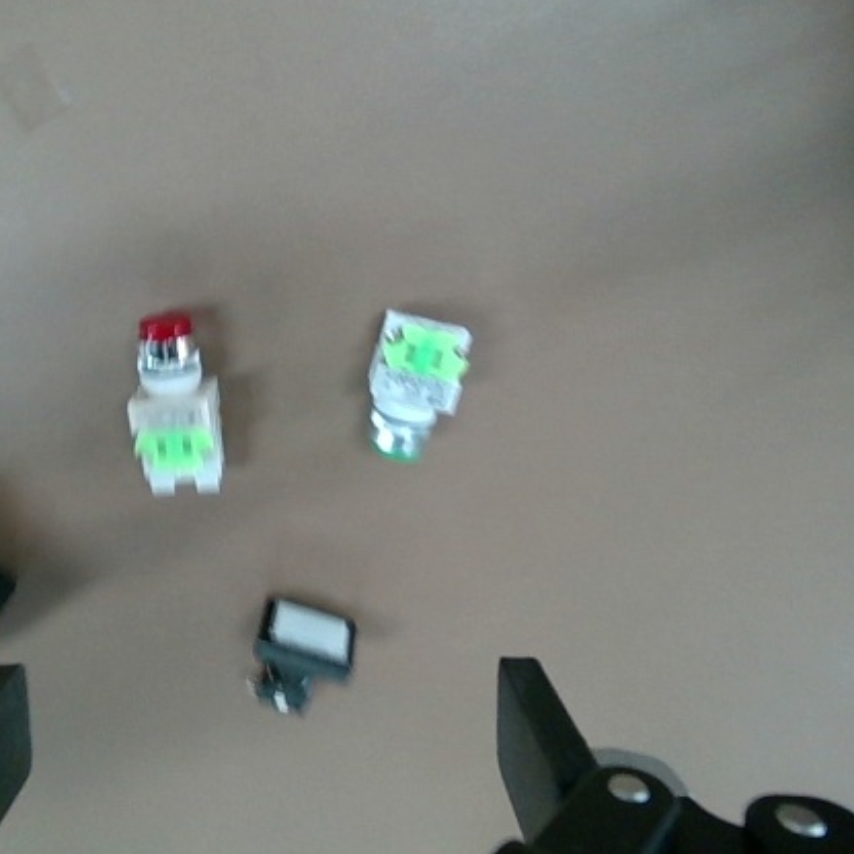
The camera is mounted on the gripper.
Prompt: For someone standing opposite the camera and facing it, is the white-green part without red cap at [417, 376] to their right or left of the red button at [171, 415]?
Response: left

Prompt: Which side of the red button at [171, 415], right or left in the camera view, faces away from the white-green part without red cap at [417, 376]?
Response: left

